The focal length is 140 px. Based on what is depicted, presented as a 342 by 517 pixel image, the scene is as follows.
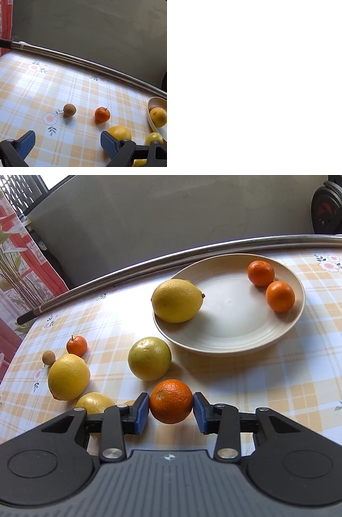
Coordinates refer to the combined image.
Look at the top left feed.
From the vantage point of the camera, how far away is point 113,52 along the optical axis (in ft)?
4.788

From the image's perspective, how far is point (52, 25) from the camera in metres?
1.321

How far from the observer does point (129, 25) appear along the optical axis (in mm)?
1256

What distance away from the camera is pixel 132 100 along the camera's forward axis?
1.350 ft

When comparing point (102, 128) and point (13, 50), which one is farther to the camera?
point (13, 50)

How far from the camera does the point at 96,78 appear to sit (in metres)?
0.439

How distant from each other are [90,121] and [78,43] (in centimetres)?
123.7

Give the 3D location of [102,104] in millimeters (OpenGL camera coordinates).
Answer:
(50, -53, -358)

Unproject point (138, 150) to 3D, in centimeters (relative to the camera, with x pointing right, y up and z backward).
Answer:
(4.1, -4.6, -8.7)

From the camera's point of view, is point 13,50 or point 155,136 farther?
point 13,50

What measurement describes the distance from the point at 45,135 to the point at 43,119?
0.123ft

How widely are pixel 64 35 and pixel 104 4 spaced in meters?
0.521

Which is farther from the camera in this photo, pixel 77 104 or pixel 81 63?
pixel 81 63

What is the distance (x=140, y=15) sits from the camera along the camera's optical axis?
1.177m

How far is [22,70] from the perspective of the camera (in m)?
0.361

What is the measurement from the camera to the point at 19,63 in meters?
0.379

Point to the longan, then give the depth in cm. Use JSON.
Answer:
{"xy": [69, 110], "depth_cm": 28.2}

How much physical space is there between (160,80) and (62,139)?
168.7 cm
